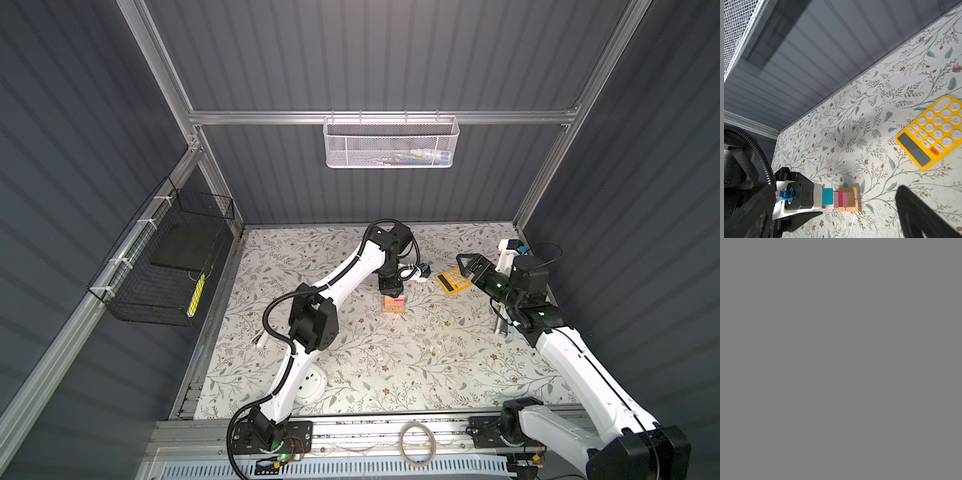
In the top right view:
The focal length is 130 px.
[request] Identify whether the yellow calculator @ (941, 132) is left or right of the gripper in the image.
[reply] Right.
[request] How far forward must the end effector still travel before its fingertips draw even with the yellow calculator @ (941, 132)?
[reply] The yellow calculator @ (941, 132) is 15.4 centimetres ahead.
